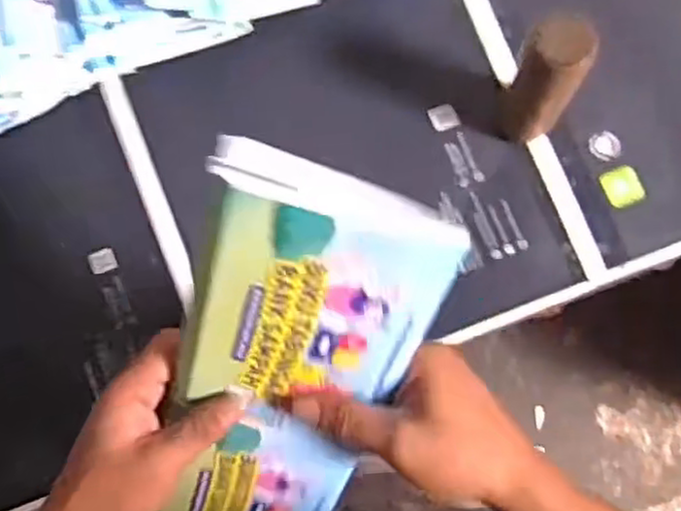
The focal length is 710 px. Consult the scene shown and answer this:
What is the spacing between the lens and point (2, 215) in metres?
0.56

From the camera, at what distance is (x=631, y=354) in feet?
4.09

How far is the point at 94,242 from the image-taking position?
0.55 m

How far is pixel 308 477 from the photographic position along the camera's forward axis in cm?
42.1

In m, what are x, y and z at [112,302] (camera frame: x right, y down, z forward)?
(-0.178, 0.037, 0.545)

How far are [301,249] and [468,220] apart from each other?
0.825 feet

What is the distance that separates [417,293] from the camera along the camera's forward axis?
0.34 meters

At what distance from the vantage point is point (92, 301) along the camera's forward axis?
0.54m

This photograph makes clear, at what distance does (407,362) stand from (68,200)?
0.33 metres

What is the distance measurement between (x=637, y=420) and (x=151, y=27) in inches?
41.50

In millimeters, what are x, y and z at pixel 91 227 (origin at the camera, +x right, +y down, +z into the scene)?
(-195, -20, 553)

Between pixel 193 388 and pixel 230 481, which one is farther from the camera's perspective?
pixel 230 481

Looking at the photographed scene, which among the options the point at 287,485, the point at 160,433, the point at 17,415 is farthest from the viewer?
the point at 17,415

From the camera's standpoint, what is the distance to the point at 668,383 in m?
1.24

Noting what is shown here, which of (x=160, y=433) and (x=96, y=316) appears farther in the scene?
(x=96, y=316)

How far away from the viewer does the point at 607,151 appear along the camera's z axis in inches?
21.74

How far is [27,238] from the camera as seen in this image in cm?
55.7

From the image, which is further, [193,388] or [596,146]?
[596,146]

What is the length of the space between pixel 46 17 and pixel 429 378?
1.290ft

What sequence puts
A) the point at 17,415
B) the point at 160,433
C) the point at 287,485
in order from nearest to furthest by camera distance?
1. the point at 160,433
2. the point at 287,485
3. the point at 17,415

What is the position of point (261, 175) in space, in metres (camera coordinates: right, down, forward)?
(-0.036, -0.034, 0.325)

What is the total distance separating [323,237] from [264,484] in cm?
18.9

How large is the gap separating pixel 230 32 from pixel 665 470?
106.4cm
